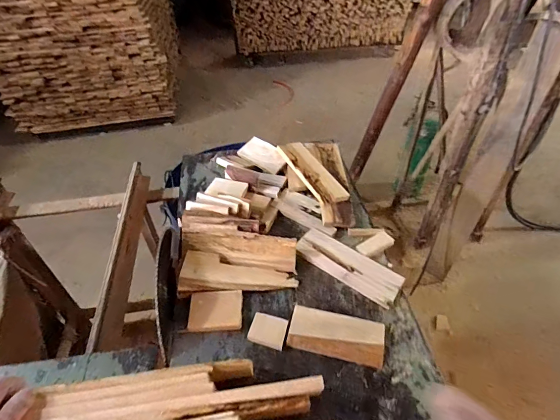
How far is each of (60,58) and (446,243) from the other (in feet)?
7.323

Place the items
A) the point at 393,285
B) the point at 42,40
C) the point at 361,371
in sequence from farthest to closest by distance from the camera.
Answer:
the point at 42,40, the point at 393,285, the point at 361,371

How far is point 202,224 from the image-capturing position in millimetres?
684

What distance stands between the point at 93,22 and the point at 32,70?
0.471 m

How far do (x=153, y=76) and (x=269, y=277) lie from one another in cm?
192.0

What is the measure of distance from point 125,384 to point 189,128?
6.860ft

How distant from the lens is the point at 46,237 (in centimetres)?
149.4

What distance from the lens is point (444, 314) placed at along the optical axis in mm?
1400

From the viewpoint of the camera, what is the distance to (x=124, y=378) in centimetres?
47.6

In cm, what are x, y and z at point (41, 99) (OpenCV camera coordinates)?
(-140.2, -65.0, 202.7)

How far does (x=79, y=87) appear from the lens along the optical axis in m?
2.080

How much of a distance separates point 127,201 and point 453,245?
1235 mm

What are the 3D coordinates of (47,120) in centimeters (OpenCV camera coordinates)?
(-145.8, -55.9, 216.4)

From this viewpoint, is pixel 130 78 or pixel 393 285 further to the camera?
pixel 130 78

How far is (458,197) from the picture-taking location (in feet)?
4.445

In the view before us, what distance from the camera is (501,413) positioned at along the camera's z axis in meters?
1.169

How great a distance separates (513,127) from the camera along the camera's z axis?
1135mm

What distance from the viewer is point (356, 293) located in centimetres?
63.1

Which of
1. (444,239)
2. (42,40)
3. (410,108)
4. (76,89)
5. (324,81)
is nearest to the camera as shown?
(444,239)

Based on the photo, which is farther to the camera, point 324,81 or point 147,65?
point 324,81

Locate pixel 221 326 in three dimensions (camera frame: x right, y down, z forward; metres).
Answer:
(-0.099, 0.195, 0.586)

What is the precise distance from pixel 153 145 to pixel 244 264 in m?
1.930
